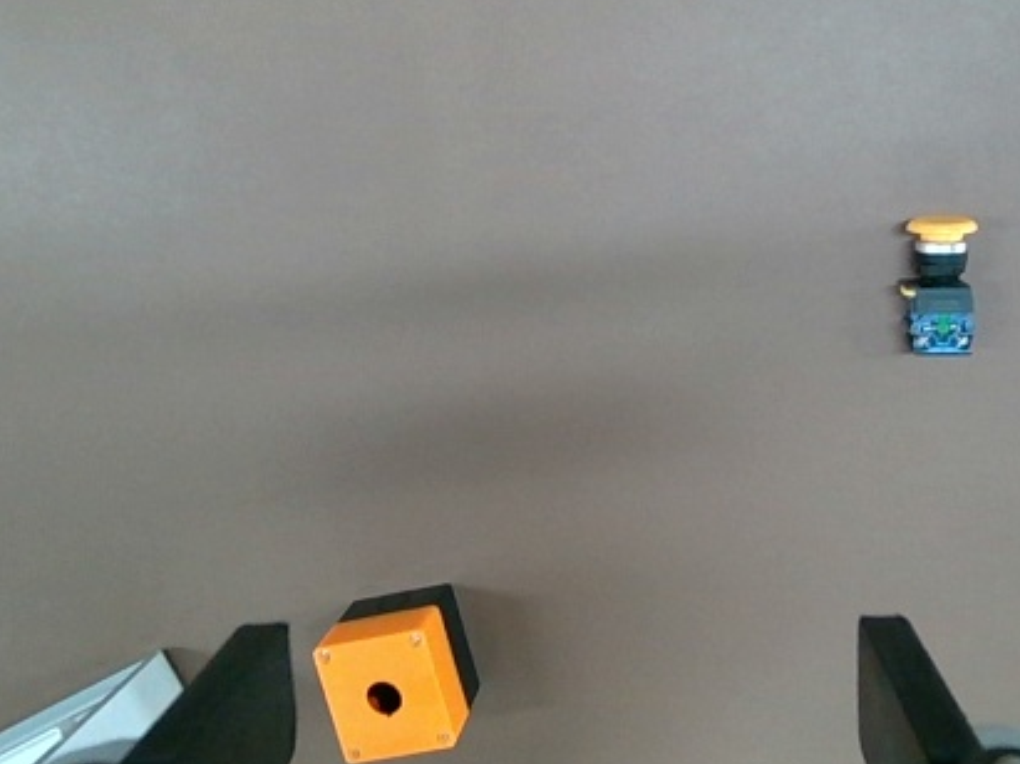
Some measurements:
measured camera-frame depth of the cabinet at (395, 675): 57 cm
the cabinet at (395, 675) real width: 9 cm
